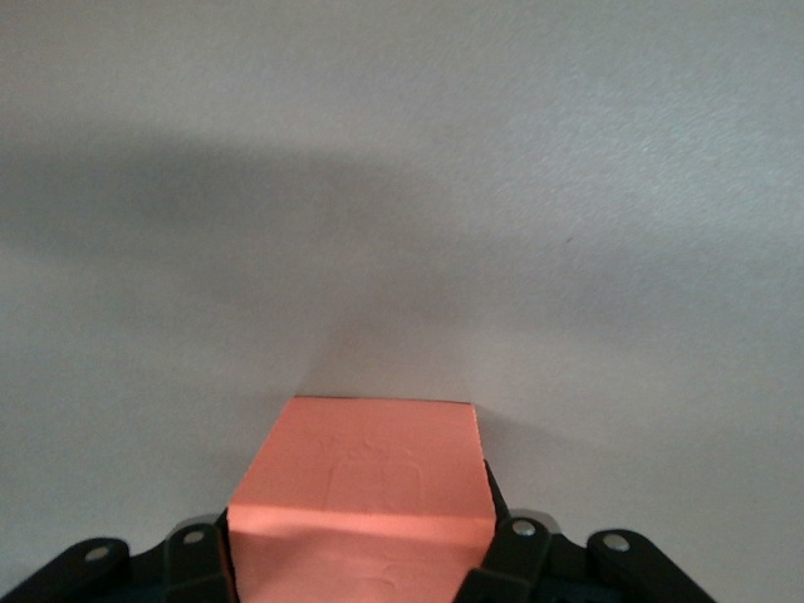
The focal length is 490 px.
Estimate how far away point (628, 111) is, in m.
0.141
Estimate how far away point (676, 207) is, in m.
0.147
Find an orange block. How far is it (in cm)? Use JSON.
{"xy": [361, 503], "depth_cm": 11.8}
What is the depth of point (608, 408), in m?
0.164
